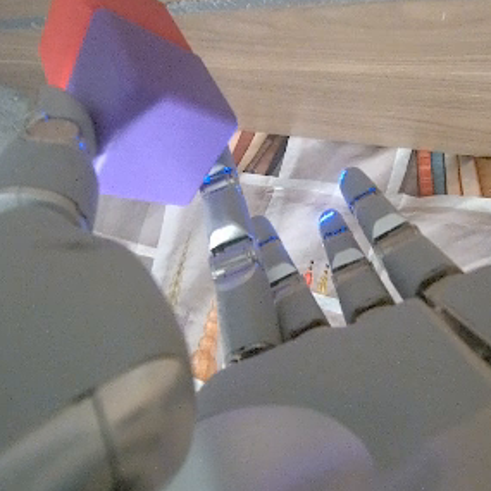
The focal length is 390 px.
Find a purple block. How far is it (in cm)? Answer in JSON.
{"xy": [143, 85], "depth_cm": 11.2}
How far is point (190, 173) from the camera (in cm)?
13.7
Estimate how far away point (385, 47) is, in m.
0.354
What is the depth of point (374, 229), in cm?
14.4
